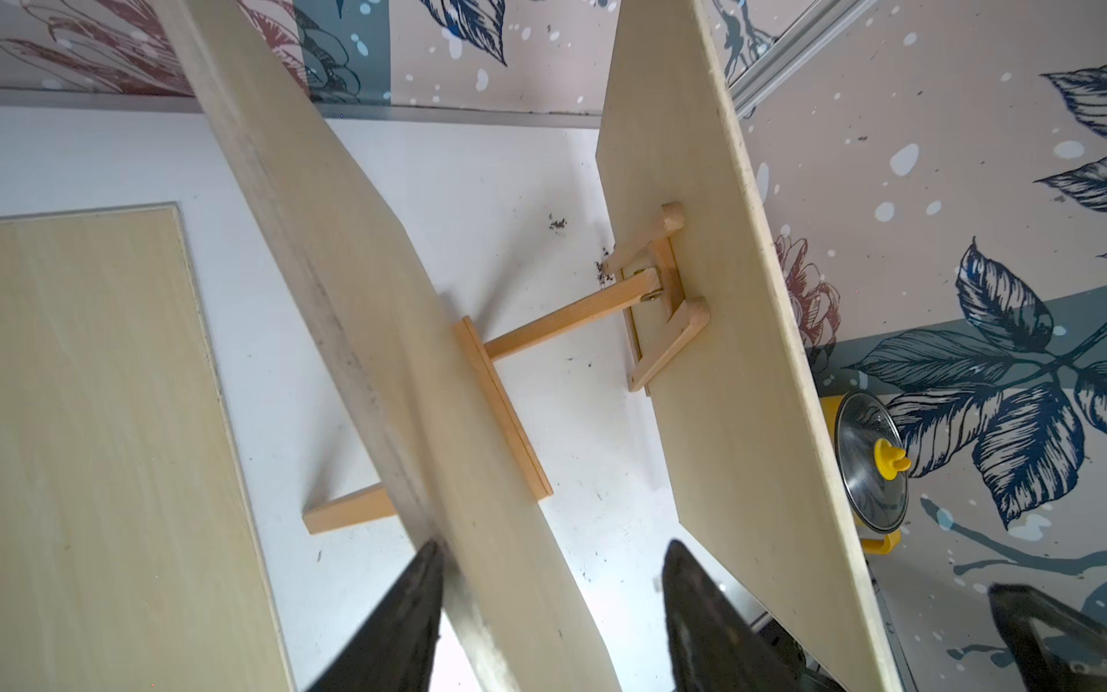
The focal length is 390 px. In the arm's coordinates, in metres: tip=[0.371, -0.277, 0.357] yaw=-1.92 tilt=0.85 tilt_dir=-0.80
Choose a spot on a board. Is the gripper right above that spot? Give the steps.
Board: pixel (759, 493)
Spot straight below the gripper: (400, 481)
Gap right in the image ≈ 0.188 m
Gap up in the image ≈ 0.000 m
Image right, in the arm's axes = (cos(yaw), sin(yaw)) = (cos(-1.92), sin(-1.92)) = (-0.342, -0.940)
Image up, in the arm's axes = (-sin(yaw), cos(yaw)) = (0.940, -0.342)
Move = gap right * image right + gap up * image up = 0.188 * (-0.342, -0.940) + 0.000 * (0.940, -0.342) = (-0.064, -0.177) m
Goal = tip + move = (0.371, -0.277) + (-0.064, -0.177) = (0.307, -0.454) m
Distance to move = sqrt((-0.064)^2 + (-0.177)^2) = 0.188 m
Lined up (within 0.02 m)? 0.188 >= 0.02, so no
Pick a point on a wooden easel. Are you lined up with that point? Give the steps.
Wooden easel: pixel (655, 282)
Spot straight below the gripper: (400, 481)
Gap right in the image ≈ 0.155 m
Gap up in the image ≈ 0.147 m
Image right, in the arm's axes = (cos(yaw), sin(yaw)) = (cos(-1.92), sin(-1.92)) = (-0.342, -0.940)
Image up, in the arm's axes = (-sin(yaw), cos(yaw)) = (0.940, -0.342)
Move = gap right * image right + gap up * image up = 0.155 * (-0.342, -0.940) + 0.147 * (0.940, -0.342) = (0.085, -0.196) m
Goal = tip + move = (0.371, -0.277) + (0.085, -0.196) = (0.456, -0.473) m
Distance to move = sqrt(0.085^2 + (-0.196)^2) = 0.214 m
Lined up (within 0.02 m)? 0.214 >= 0.02, so no
